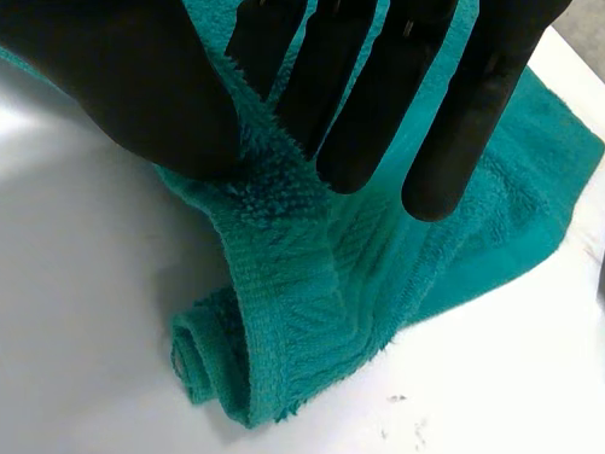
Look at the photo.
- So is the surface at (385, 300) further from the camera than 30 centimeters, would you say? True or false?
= false
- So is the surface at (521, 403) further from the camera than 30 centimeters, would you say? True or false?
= false
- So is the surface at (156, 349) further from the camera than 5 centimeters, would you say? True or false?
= true
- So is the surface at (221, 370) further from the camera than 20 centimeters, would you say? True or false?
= false
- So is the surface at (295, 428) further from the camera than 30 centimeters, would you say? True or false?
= false
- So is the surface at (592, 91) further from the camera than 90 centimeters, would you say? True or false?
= false
